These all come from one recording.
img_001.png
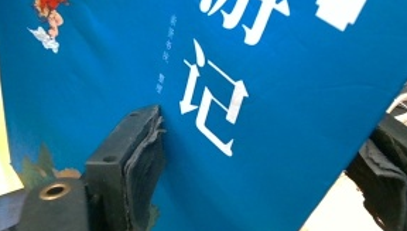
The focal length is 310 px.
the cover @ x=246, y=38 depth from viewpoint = 8.3 cm
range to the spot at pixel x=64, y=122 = 17.1 cm
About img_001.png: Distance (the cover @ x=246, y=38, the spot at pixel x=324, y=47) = 2.2 cm
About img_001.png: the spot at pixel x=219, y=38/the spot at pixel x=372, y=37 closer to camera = the spot at pixel x=372, y=37
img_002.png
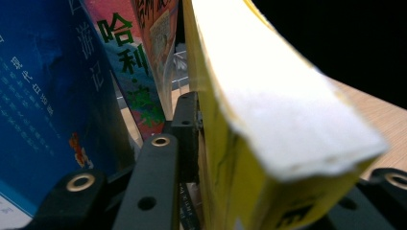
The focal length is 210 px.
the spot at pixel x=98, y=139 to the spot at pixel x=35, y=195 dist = 8.3 cm
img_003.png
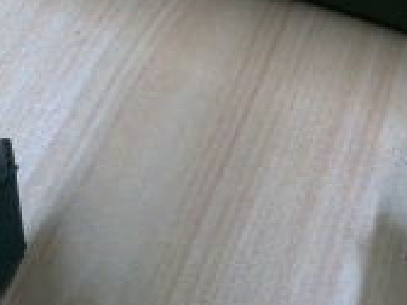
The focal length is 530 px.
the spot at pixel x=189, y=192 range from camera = 10.5 cm
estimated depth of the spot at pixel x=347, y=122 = 11.5 cm
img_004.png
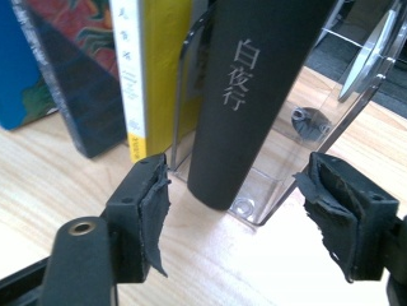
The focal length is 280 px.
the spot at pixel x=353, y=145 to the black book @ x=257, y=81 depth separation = 15.1 cm
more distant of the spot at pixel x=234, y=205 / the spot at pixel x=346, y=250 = the spot at pixel x=234, y=205
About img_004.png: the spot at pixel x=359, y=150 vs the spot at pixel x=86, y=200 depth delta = 6.0 cm
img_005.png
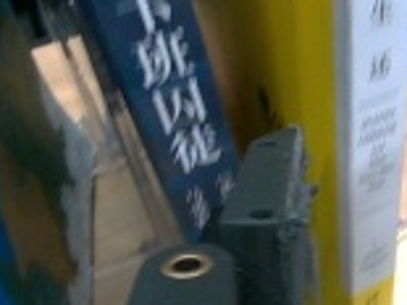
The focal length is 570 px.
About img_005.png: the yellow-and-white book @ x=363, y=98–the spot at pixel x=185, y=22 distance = 3.6 cm
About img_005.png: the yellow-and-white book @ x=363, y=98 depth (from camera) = 10.8 cm
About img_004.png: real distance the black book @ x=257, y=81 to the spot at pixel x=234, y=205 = 12.1 cm
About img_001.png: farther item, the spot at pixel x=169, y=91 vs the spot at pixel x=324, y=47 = the spot at pixel x=169, y=91
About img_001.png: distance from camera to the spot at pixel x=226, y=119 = 9.6 cm
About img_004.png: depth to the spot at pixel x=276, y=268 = 19.1 cm
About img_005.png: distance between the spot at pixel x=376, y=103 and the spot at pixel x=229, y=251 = 4.9 cm
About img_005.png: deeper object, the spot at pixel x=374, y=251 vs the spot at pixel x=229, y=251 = the spot at pixel x=374, y=251
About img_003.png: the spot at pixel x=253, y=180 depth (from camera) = 10.7 cm
